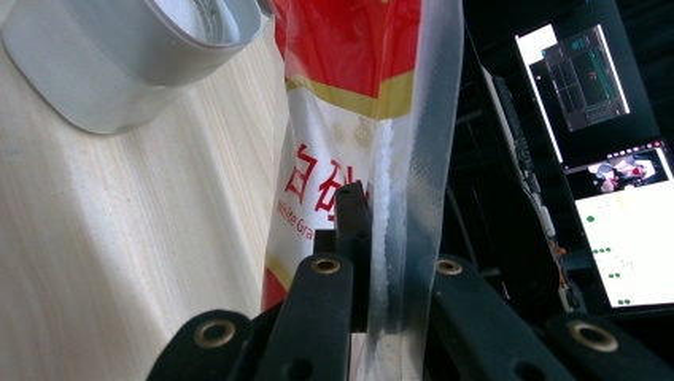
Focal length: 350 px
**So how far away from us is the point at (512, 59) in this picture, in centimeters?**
142

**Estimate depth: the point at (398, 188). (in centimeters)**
7

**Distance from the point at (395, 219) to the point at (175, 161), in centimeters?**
21

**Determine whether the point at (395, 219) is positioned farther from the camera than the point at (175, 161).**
Nope

